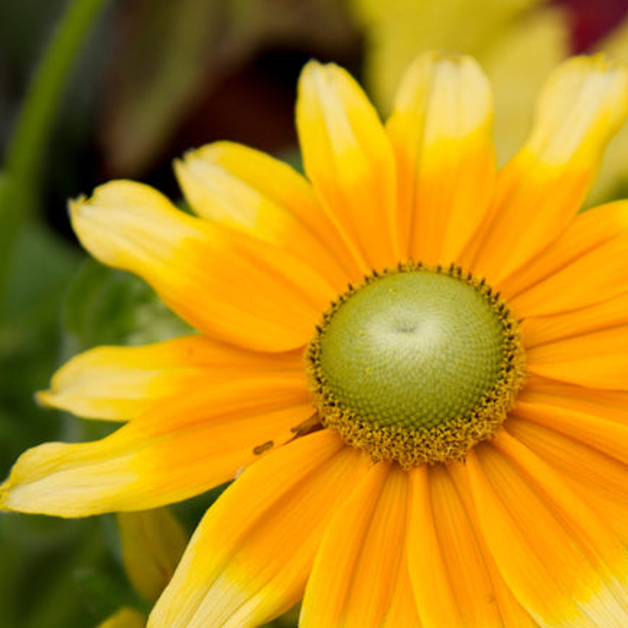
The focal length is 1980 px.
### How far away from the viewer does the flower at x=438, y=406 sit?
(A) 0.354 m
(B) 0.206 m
B

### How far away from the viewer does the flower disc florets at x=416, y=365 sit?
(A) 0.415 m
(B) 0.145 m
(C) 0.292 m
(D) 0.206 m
D

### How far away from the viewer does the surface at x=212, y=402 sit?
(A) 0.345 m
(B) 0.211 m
B

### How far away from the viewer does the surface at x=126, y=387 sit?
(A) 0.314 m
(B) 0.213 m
B

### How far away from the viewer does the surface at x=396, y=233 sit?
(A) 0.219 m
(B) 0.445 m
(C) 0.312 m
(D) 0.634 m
A

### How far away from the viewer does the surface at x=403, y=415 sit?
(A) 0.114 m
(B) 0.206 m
B

